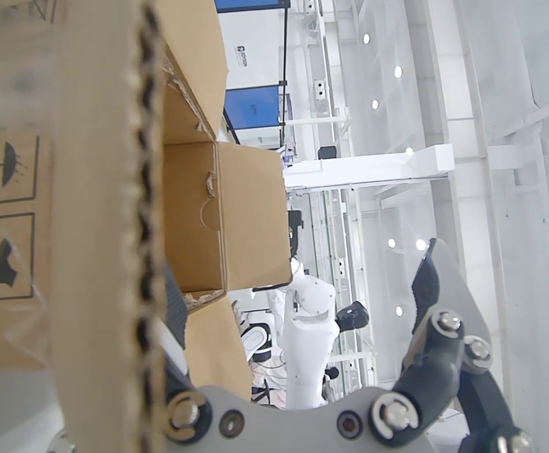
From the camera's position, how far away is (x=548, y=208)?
372.6 centimetres

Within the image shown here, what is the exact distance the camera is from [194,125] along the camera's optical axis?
375 millimetres

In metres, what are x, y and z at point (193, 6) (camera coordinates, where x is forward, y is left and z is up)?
(0.271, 0.081, 0.216)

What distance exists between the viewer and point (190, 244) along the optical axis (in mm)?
410

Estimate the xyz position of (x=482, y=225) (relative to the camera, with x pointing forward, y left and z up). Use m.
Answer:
(4.570, -3.590, 0.014)

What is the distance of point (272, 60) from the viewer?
334.0 centimetres

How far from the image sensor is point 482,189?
4.597 metres

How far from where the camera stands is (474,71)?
4.483m

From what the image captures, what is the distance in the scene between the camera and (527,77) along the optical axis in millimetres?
3723

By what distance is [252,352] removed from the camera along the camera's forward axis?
200.6cm

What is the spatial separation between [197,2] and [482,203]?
223.57 inches

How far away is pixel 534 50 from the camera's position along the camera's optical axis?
3546 mm

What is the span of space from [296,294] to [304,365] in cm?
14.6

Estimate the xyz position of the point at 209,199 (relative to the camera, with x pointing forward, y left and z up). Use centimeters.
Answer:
(40.9, 9.3, 4.0)
